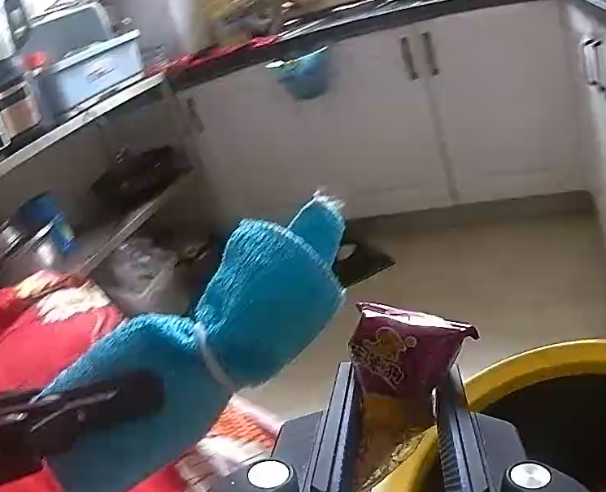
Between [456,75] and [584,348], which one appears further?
[456,75]

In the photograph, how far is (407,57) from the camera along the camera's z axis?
1.313m

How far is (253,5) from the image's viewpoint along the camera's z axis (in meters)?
1.791

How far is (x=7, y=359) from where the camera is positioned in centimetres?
56.8

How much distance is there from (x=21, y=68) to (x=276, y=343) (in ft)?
4.273

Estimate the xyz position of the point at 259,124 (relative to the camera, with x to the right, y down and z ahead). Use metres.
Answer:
(-0.151, -0.393, 1.600)

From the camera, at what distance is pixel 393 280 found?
57.92 inches

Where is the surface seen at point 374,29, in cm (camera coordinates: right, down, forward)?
(18.2, -61.1, 130.6)

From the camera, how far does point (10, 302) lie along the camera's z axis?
26.66 inches

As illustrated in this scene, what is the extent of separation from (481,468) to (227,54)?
1.587m

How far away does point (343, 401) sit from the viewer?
0.099 m

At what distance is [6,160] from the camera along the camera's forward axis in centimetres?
105.5

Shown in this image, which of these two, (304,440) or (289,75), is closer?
(304,440)

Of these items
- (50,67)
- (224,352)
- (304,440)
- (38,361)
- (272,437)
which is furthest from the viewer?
(50,67)

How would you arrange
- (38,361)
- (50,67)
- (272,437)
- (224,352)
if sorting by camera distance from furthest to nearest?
(50,67), (38,361), (272,437), (224,352)

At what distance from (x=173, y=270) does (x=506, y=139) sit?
1.081 m

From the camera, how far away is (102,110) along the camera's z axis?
1.354m

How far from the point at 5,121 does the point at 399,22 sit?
1.094 meters

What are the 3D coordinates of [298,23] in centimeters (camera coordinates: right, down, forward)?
(-3.9, -78.3, 164.4)

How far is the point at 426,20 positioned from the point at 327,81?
34.5 centimetres

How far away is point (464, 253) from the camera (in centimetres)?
144.8

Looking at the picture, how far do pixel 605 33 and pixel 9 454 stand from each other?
88.5cm

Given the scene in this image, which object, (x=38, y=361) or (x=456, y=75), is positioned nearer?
(x=38, y=361)
